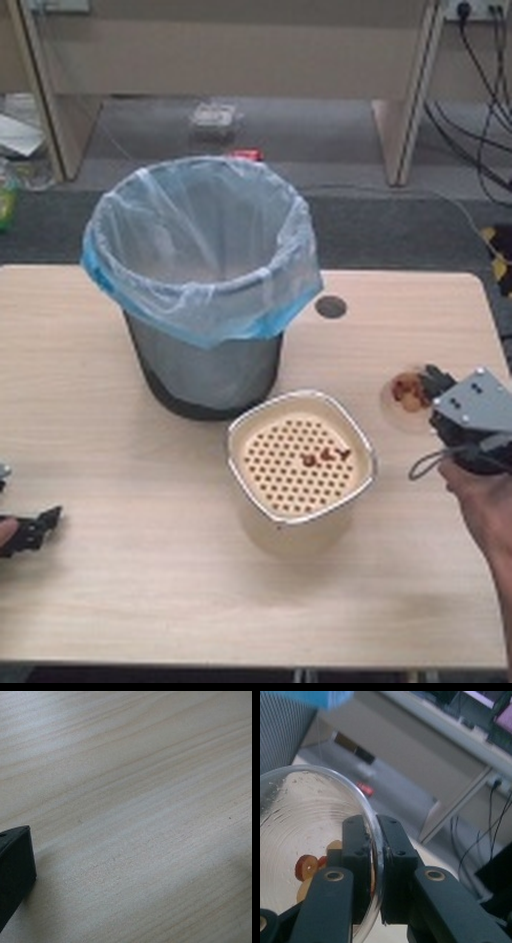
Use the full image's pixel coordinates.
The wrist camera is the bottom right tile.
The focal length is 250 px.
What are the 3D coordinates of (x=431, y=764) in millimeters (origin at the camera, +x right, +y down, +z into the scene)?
(255, -304, 1512)

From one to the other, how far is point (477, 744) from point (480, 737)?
0.14 metres

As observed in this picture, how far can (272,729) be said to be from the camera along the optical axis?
0.24 m

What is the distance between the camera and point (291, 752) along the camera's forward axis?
293 millimetres

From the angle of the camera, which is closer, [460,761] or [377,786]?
[460,761]

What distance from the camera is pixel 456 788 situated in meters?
1.53

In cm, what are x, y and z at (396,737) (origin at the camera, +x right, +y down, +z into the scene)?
(5.9, -47.0, 149.9)

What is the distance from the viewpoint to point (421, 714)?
4.570 ft

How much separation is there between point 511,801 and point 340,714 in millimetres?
1104

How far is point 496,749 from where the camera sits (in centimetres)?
145.3

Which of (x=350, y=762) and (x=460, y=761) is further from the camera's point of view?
(x=350, y=762)

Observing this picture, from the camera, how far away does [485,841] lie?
1.80m

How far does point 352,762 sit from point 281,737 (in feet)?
6.00

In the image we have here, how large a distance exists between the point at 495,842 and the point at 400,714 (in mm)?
930

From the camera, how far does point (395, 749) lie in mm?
1534

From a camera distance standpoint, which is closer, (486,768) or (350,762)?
(486,768)

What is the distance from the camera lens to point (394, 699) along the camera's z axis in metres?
1.40
